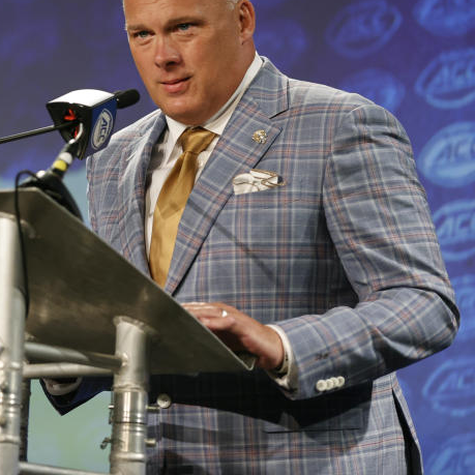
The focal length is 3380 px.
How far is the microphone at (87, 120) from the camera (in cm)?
385.4
